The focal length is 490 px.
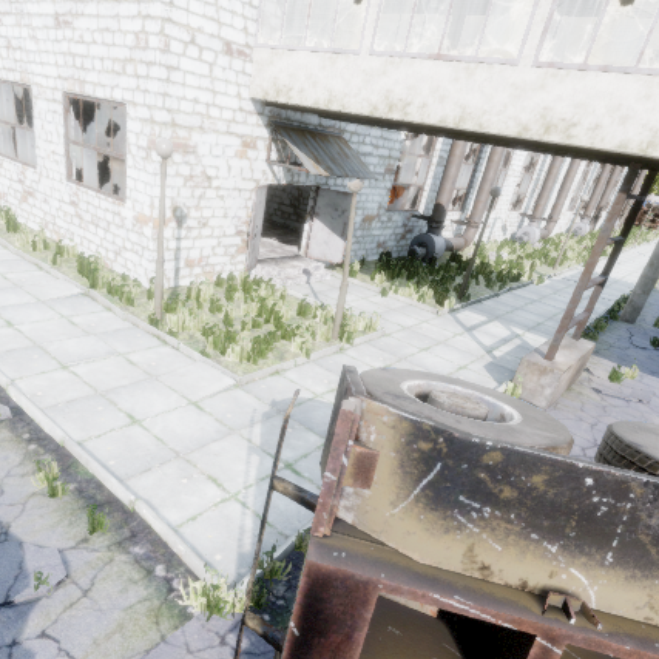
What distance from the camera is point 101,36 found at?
1143cm

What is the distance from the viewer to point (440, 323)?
1404 centimetres

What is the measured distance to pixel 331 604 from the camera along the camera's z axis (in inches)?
86.6

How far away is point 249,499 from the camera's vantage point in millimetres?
5724

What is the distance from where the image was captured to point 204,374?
8.35 m

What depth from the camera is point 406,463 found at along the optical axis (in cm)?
239

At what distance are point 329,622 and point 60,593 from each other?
10.4 ft

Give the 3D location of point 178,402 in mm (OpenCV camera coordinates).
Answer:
(-2381, 1155, 7464)

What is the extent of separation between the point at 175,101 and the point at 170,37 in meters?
1.10

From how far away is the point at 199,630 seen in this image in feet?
13.1

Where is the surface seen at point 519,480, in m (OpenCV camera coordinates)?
(0.86, 0.70, 2.26)

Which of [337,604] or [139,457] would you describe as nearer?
[337,604]

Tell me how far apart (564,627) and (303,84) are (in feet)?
38.4

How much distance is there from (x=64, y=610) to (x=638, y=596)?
4.25 meters

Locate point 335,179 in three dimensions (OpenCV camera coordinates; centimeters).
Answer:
(11, -462, 1651)

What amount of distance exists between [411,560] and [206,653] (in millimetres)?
2594

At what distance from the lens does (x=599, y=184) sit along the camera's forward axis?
4165 centimetres

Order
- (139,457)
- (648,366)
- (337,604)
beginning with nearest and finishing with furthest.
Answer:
(337,604) < (139,457) < (648,366)

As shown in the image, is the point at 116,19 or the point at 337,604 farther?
the point at 116,19

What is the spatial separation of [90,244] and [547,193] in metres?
26.6

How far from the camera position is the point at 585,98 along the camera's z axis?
8650 millimetres

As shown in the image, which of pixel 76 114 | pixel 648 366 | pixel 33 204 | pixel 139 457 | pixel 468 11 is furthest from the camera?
pixel 76 114

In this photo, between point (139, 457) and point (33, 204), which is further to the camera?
point (33, 204)
